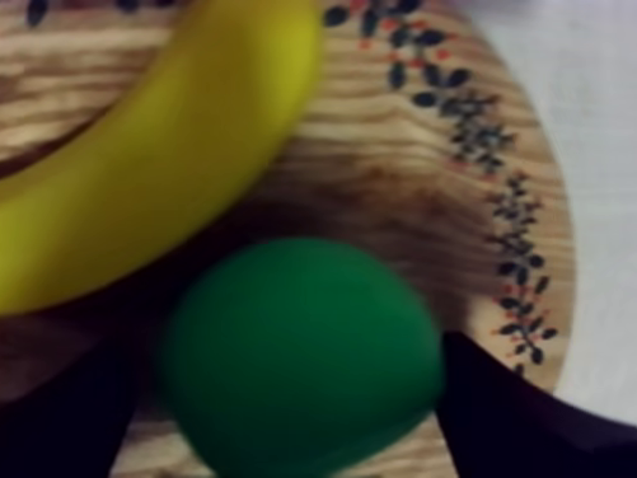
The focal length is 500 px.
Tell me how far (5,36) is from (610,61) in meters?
0.19

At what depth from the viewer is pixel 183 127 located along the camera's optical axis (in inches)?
3.51

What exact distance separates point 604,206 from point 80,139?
17.5cm

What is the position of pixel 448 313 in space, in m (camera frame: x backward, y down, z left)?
(-0.155, 0.024, -0.042)

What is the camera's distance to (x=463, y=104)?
129mm

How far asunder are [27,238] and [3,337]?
5.7 cm

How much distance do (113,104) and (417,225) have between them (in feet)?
0.29

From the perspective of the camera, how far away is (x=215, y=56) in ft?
0.29

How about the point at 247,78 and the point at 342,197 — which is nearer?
the point at 247,78

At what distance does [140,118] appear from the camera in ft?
0.29

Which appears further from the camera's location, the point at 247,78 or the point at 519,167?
the point at 519,167

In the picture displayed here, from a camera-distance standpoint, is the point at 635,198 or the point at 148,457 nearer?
the point at 148,457

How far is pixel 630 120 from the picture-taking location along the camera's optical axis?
15.7 centimetres

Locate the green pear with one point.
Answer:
[300, 357]

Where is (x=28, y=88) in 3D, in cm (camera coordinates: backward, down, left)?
(-10.1, -3.7, 7.0)

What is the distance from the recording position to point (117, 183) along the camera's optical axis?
0.292 feet

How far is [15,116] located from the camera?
103 millimetres

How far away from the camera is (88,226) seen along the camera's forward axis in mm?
90
